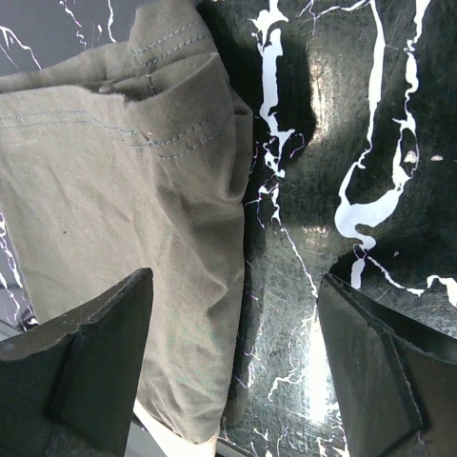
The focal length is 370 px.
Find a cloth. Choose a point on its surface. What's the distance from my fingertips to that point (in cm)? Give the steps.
Where the fingertips would meet: at (232, 281), depth ~ 14.9 cm
Cloth: at (115, 148), depth ~ 16.6 cm
Ahead = object depth - fingertip depth = 16.6 - 14.9 = 1.7 cm
Right of the fingertips ~ -5.2 cm
Down from the fingertips ~ -5.7 cm
Straight-line distance = sqrt(ahead**2 + right**2 + down**2) = sqrt(1.7**2 + (-5.2)**2 + (-5.7)**2) = 7.9 cm
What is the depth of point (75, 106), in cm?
16.6
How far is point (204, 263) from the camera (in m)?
0.16
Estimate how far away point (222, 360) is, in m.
0.19
